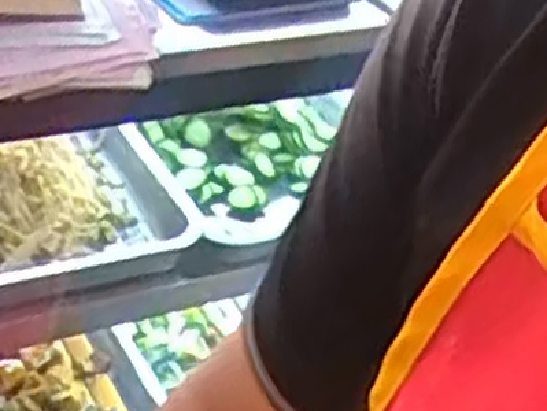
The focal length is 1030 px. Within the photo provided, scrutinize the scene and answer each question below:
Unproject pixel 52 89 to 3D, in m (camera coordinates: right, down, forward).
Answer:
(-0.127, -0.066, 0.596)

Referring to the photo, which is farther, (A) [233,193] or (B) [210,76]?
(A) [233,193]

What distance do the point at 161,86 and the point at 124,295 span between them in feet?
0.894

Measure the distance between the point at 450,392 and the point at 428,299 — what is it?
26 mm

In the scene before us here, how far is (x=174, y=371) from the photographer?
115.5 cm

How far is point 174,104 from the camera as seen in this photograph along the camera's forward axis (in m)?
0.675

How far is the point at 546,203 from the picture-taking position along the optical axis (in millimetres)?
244

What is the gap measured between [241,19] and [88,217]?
0.951ft

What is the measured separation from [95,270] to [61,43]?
26.3 cm

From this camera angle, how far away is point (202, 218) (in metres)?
0.966

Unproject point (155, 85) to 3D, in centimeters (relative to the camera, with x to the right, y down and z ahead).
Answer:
(-7.3, -7.4, 64.6)

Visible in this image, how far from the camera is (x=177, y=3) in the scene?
0.674m

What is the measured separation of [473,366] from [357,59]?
50.7 centimetres

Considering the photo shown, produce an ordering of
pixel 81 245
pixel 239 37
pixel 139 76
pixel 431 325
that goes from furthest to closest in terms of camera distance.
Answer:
pixel 81 245 → pixel 239 37 → pixel 139 76 → pixel 431 325

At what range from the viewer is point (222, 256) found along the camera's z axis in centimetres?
88.6

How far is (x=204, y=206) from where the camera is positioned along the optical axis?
97.7cm

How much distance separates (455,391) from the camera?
269 mm

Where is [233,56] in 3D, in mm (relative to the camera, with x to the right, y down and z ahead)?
(-26, -97, 684)

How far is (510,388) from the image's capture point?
0.248 m

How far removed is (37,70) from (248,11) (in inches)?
6.68

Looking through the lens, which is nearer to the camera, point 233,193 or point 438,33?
point 438,33

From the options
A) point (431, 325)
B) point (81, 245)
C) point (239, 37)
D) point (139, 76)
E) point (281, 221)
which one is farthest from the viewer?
point (281, 221)

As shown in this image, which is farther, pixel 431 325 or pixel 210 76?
pixel 210 76
